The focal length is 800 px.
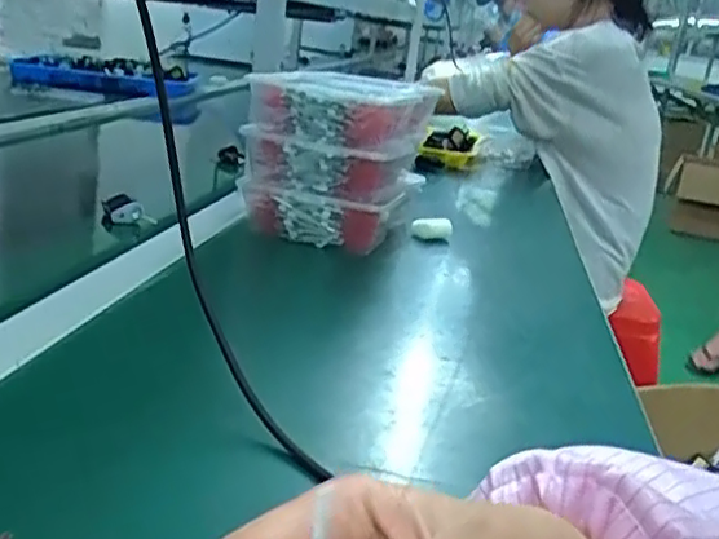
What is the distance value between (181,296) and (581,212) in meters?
1.016

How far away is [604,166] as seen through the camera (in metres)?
1.481

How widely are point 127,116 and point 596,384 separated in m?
1.030

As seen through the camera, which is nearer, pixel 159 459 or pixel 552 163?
pixel 159 459

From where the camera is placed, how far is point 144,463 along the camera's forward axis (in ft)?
1.451

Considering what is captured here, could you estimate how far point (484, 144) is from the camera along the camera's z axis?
1.577m

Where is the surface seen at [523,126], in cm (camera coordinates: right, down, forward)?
(29.3, -25.7, 144.0)

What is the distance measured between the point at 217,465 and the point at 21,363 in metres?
0.146

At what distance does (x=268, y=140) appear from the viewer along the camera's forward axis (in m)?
0.855

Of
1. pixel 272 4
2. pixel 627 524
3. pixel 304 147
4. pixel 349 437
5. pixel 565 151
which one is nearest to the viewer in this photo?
pixel 627 524

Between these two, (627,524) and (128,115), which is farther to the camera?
(128,115)

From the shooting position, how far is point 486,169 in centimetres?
154.7

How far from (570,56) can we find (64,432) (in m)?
1.227

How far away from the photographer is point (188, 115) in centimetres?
191.2

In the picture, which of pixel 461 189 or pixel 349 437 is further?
pixel 461 189

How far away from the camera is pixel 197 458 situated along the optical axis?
451 mm

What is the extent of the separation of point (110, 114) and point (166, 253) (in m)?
0.895

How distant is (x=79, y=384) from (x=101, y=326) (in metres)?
0.087

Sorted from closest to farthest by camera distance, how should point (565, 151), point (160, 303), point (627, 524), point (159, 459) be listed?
1. point (627, 524)
2. point (159, 459)
3. point (160, 303)
4. point (565, 151)

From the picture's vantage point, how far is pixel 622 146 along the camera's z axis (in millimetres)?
1495

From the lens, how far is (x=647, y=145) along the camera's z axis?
1519 mm

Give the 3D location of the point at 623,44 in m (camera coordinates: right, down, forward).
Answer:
(0.492, -0.419, 1.500)

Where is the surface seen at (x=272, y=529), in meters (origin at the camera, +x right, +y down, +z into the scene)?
(-0.021, 0.062, 0.191)
